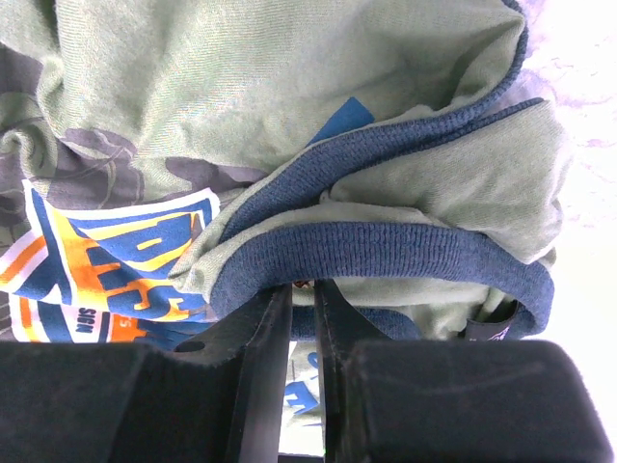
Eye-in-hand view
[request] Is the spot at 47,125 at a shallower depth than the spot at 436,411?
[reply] no
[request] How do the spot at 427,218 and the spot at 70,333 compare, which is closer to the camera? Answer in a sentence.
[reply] The nearer one is the spot at 427,218.
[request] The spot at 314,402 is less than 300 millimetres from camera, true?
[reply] yes
